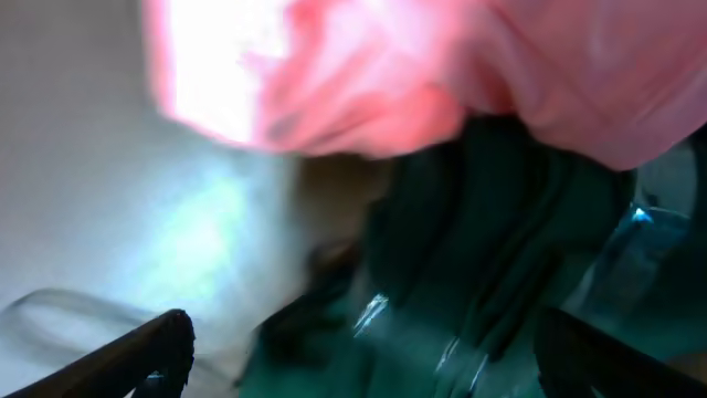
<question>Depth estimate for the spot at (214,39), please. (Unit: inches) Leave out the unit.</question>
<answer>3.6</answer>
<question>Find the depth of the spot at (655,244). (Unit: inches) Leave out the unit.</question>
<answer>3.7</answer>
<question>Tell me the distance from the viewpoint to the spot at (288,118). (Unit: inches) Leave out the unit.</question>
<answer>4.0</answer>
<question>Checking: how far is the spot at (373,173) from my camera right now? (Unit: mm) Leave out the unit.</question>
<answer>136</answer>
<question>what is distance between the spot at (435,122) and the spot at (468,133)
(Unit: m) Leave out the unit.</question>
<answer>0.009</answer>
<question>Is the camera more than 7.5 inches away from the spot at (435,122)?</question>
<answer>No.</answer>
